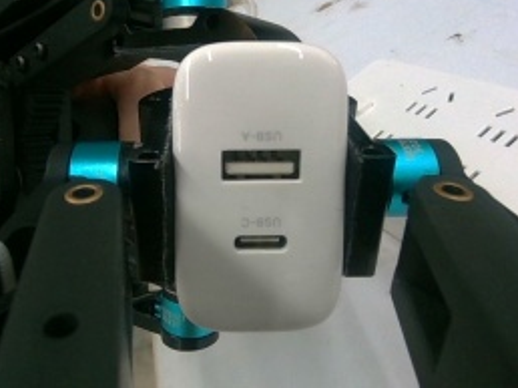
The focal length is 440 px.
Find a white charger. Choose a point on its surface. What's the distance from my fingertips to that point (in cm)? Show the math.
Where the fingertips would meet: pixel (242, 171), depth ≈ 11.2 cm
White charger: pixel (260, 91), depth ≈ 8.5 cm
Ahead = object depth - fingertip depth = 8.5 - 11.2 = -2.7 cm
Right of the fingertips ≈ 0.1 cm
Down from the fingertips ≈ -1.7 cm
Straight-line distance = √(ahead² + right² + down²) = √((-2.7)² + 0.1² + (-1.7)²) = 3.2 cm
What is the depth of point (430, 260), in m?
0.066
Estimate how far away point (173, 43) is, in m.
0.100
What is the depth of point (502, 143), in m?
0.189
